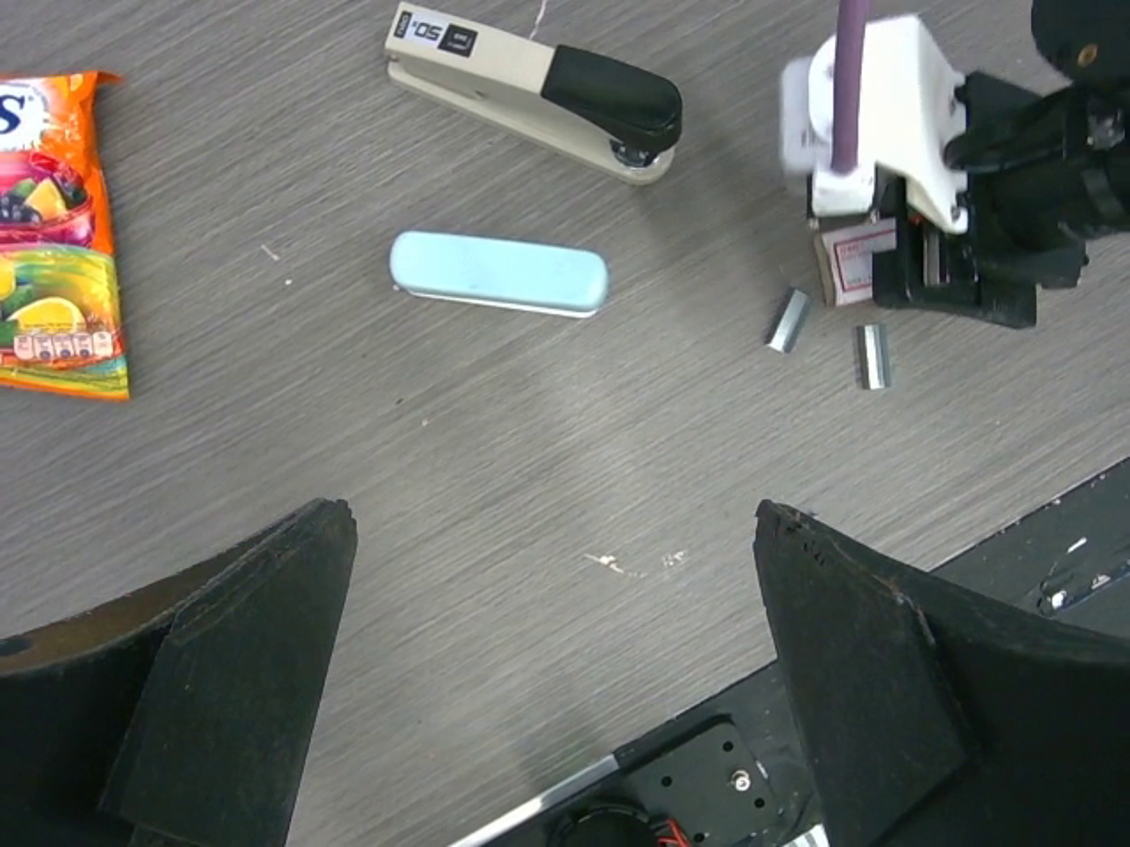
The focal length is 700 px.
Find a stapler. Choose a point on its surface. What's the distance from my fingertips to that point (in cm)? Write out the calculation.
Where the fingertips would meet: pixel (551, 512), depth ≈ 14.9 cm
Stapler: pixel (583, 104), depth ≈ 31.2 cm
Forward = object depth - fingertip depth = 31.2 - 14.9 = 16.3 cm
Right of the fingertips ≈ 1.1 cm
Down from the fingertips ≈ -16.4 cm
Total distance = √(forward² + right² + down²) = √(16.3² + 1.1² + (-16.4)²) = 23.1 cm
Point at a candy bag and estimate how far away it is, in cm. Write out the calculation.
Location: (60, 313)
Edge pixels: (64, 76), (64, 394)
Span in pixels = 394 - 76 = 318 px
Physical span ≈ 15.1 cm
Distance from the camera = focal length × physical span / span in pixels = 700 × 15.1 / 318 = 33.2 cm
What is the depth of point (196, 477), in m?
0.367
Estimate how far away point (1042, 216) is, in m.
0.250
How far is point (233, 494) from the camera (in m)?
0.370
